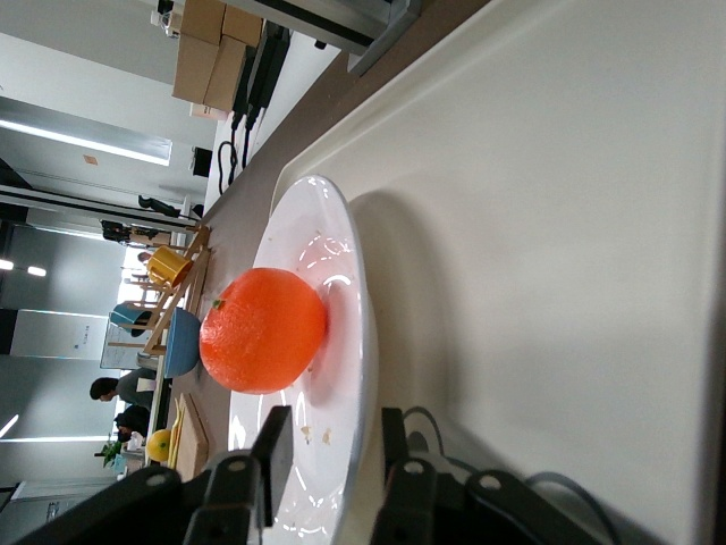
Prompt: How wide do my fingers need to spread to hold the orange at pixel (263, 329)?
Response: approximately 0.060 metres

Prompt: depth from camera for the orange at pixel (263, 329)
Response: approximately 0.224 metres

